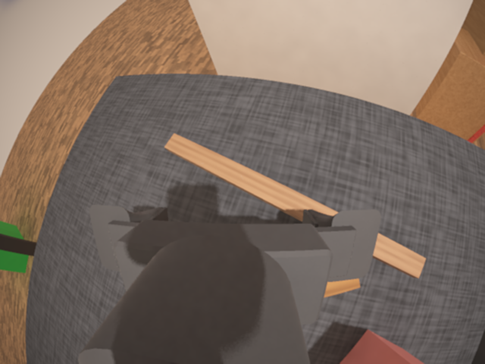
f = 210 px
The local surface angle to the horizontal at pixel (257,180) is 0°.
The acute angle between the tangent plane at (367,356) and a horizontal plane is 90°.
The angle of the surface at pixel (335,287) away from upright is 90°.
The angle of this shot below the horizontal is 67°.
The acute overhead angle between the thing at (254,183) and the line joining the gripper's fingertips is 30°.
